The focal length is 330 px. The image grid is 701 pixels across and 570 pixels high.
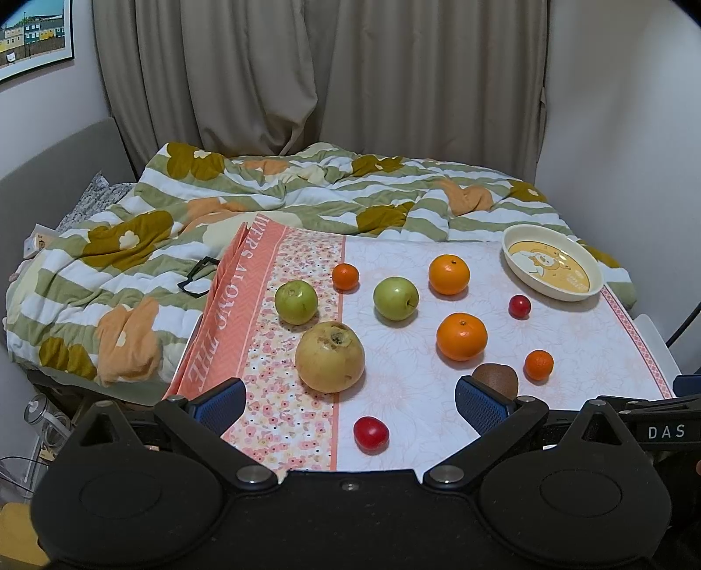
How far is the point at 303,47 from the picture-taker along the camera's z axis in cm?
103.3

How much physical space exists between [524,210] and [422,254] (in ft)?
2.509

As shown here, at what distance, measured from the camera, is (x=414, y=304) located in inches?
15.46

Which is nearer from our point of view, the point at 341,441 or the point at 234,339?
the point at 341,441

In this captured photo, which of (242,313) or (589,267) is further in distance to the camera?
(589,267)

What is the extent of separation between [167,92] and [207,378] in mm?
1537

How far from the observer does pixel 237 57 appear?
1045 millimetres

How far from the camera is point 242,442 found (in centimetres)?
28.9

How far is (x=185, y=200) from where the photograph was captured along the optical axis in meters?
0.976

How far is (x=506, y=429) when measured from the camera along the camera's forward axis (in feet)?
0.253

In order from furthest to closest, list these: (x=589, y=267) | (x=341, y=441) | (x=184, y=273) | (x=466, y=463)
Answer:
(x=184, y=273) > (x=589, y=267) > (x=341, y=441) > (x=466, y=463)

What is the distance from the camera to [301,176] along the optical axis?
1169mm

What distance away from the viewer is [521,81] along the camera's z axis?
3.736 feet

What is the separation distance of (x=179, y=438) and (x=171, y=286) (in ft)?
2.598

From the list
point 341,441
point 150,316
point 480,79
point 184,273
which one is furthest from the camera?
point 480,79

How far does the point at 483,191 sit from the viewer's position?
1.062 metres

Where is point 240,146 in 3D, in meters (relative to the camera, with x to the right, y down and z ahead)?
(-0.519, -0.748, 1.342)

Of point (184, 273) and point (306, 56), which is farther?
point (306, 56)

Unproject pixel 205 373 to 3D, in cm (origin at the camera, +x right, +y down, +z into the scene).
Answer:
(-16.1, 7.5, 33.3)

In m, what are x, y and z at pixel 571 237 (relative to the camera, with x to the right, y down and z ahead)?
(0.717, -0.222, 0.876)

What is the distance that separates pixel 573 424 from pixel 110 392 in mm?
915

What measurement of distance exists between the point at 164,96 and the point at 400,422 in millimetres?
1681

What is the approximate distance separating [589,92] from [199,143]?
1.754 m
